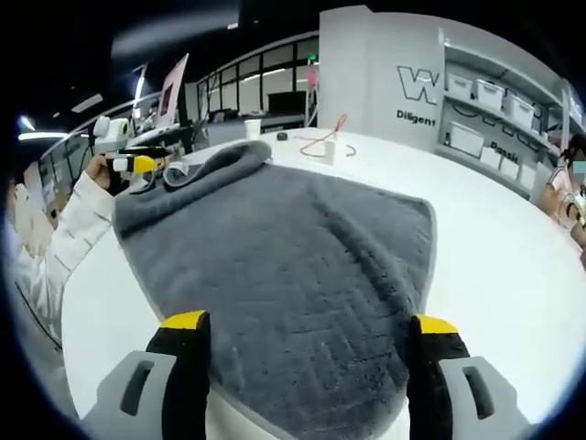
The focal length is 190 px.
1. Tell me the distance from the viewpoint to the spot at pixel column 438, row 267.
16.9cm
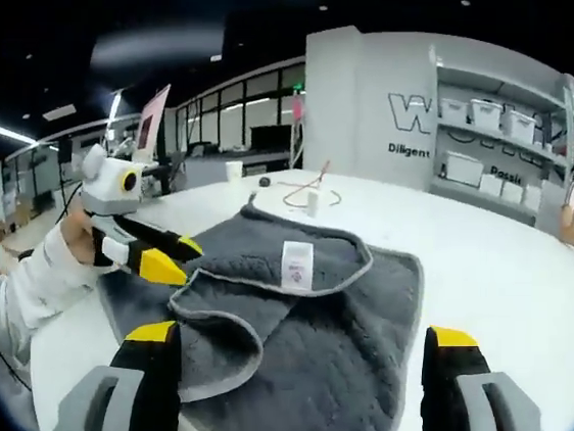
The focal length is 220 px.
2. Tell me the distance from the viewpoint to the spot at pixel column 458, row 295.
20.8cm
